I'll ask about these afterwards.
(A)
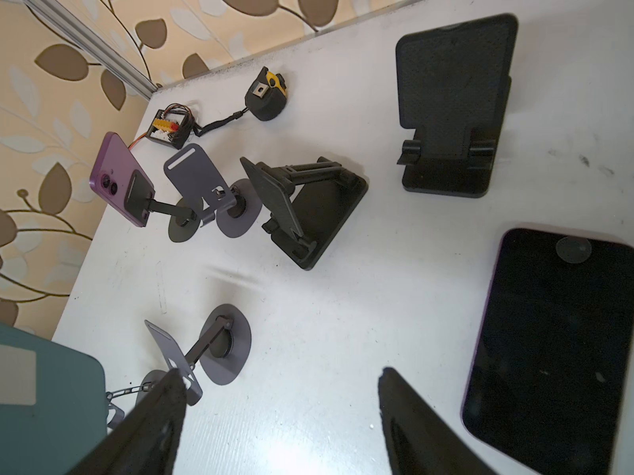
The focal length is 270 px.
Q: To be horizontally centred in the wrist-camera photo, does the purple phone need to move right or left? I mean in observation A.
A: right
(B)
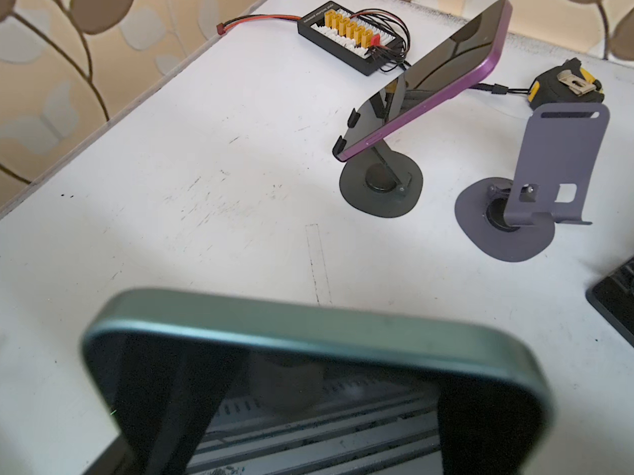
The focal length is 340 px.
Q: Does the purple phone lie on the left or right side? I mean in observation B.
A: right
